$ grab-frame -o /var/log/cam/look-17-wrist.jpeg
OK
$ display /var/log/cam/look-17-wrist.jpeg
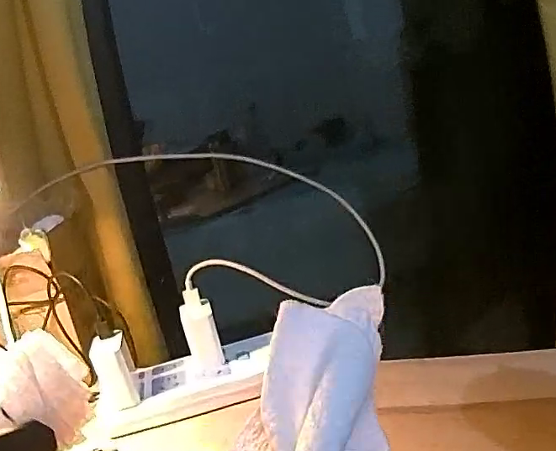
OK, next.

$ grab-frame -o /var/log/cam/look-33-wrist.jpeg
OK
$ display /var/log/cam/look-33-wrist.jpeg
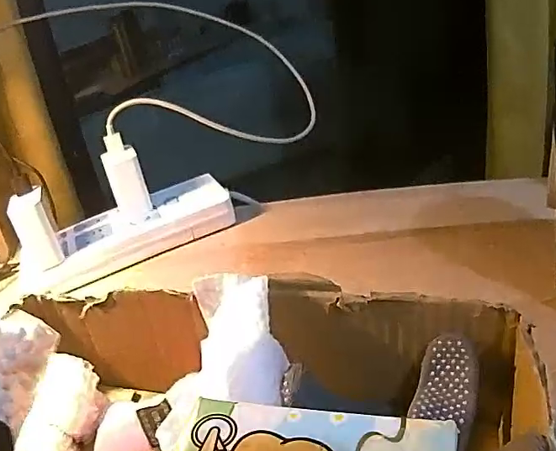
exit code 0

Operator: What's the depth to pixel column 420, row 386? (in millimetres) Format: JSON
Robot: {"answer_mm": 195}
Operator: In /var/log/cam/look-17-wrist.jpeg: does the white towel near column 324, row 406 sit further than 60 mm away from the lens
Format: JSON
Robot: {"answer": true}
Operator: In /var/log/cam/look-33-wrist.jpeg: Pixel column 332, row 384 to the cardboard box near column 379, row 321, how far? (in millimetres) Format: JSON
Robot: {"answer_mm": 41}
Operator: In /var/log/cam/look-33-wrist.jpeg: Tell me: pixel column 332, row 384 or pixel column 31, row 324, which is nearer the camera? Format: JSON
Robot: {"answer": "pixel column 31, row 324"}
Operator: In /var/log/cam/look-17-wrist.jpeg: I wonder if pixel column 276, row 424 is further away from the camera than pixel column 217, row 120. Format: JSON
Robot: {"answer": false}
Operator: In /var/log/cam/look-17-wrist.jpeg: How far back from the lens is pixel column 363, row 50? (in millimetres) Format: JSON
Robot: {"answer_mm": 823}
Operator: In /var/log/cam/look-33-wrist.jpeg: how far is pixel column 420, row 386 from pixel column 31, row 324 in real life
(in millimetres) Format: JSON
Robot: {"answer_mm": 148}
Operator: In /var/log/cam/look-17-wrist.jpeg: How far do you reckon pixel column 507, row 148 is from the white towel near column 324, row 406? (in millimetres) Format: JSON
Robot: {"answer_mm": 833}
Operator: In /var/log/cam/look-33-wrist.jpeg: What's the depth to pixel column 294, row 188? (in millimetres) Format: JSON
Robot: {"answer_mm": 891}
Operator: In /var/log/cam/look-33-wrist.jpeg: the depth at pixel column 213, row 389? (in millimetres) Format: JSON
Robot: {"answer_mm": 186}
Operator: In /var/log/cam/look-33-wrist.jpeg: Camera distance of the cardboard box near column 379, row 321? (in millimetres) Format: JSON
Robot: {"answer_mm": 207}
